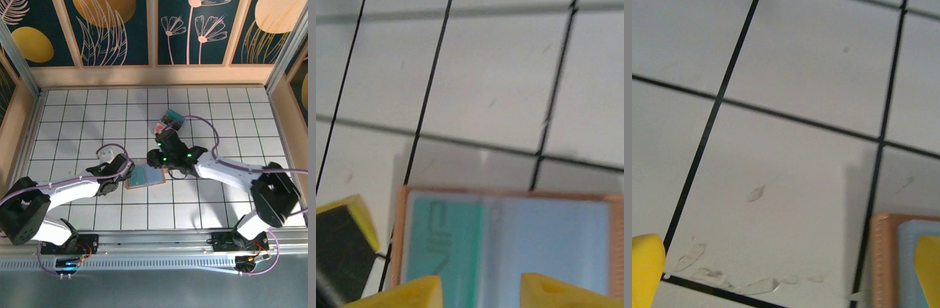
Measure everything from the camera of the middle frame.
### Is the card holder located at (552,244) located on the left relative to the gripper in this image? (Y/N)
N

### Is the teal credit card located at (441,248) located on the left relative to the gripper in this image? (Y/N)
Y

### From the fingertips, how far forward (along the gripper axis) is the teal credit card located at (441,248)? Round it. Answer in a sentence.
Looking down the gripper's axis, the fingertips are behind the teal credit card located at (441,248) by 10 centimeters.

